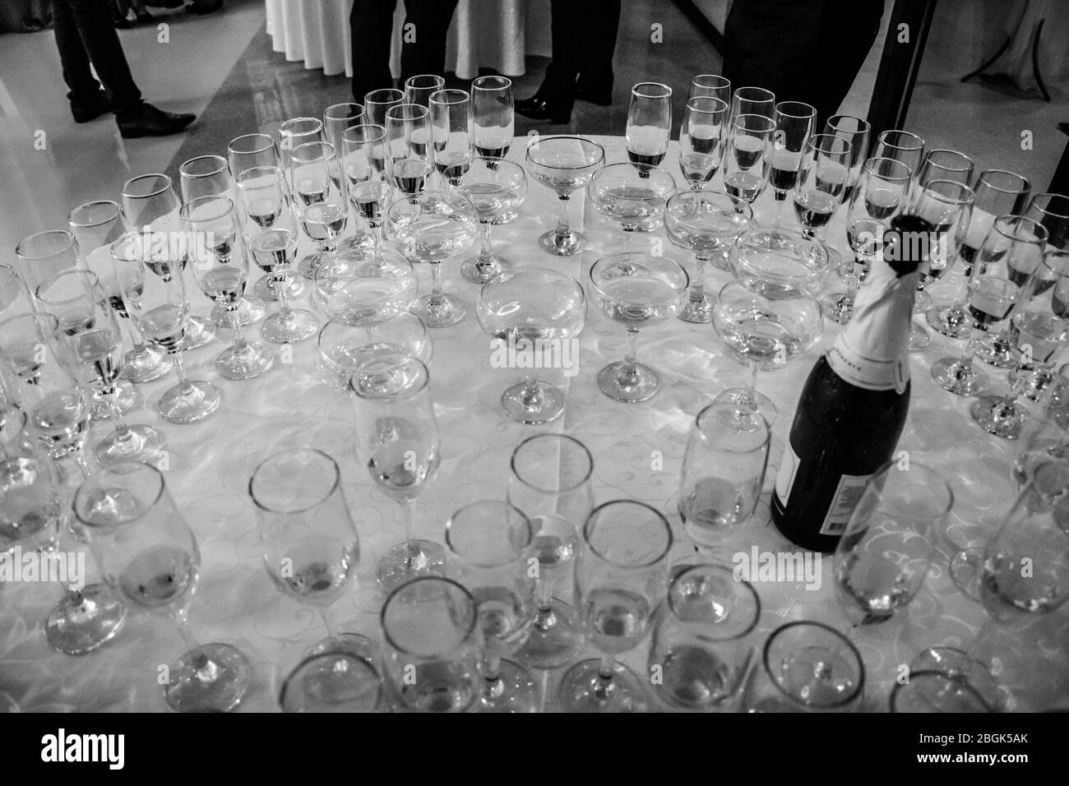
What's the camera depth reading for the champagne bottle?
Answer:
Roughly 91.0 cm.
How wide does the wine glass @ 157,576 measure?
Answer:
Roughly 6.2 cm.
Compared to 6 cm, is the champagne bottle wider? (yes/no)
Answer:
Yes.
